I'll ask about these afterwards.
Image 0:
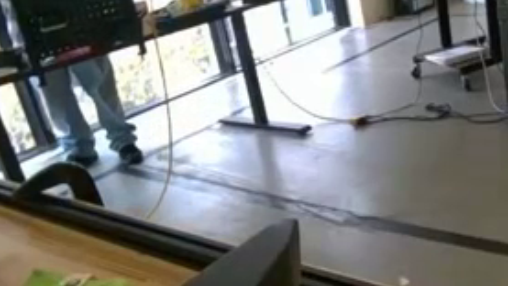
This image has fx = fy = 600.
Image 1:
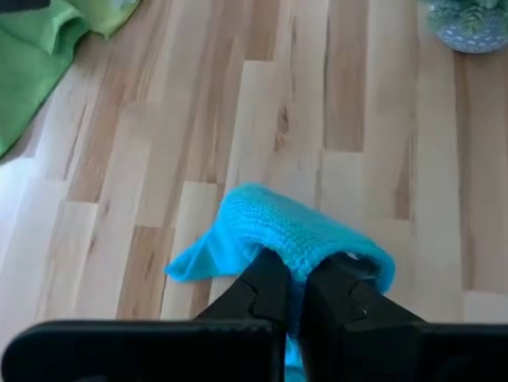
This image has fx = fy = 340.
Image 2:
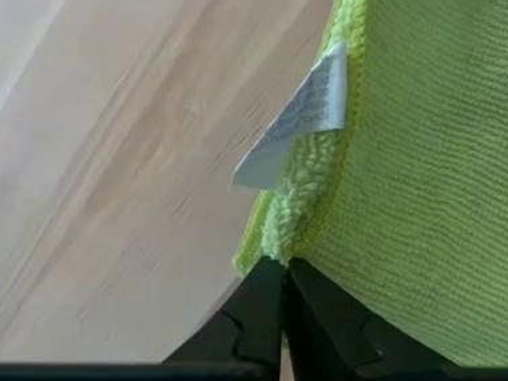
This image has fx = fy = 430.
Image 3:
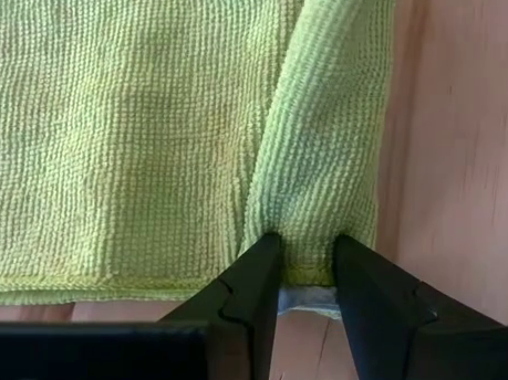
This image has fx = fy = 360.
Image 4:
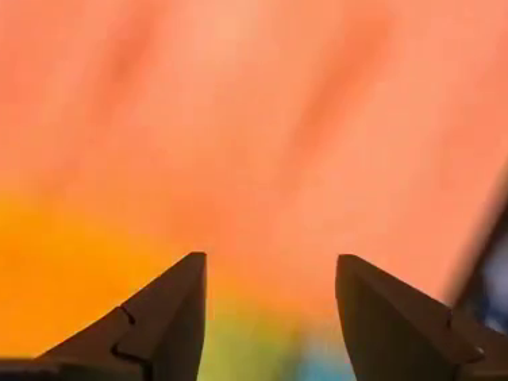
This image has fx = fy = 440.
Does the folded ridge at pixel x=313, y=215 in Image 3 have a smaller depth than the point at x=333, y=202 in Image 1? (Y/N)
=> Y
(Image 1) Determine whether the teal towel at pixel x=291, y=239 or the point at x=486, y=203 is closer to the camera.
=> The teal towel at pixel x=291, y=239
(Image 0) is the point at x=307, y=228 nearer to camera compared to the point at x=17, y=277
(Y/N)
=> N
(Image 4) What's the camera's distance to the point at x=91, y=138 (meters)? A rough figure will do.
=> ~0.2 m
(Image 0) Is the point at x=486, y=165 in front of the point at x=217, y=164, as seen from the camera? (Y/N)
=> Y
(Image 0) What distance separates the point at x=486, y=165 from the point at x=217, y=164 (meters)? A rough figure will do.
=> ~1.4 m
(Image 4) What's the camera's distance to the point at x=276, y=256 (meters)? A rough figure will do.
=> ~0.2 m
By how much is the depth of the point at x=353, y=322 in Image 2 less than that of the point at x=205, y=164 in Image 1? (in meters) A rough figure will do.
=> 0.3 m
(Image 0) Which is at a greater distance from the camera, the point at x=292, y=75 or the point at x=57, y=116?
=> The point at x=292, y=75
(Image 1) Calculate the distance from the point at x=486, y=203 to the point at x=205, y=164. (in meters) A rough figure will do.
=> ~0.3 m
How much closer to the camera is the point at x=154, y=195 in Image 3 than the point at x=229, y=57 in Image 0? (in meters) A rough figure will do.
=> 4.6 m
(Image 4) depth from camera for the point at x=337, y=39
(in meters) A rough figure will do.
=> ~0.2 m
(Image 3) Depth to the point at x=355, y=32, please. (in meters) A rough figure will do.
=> ~0.1 m
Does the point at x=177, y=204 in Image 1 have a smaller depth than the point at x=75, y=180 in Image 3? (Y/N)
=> N
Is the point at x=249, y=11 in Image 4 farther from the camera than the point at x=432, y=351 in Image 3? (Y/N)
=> Y
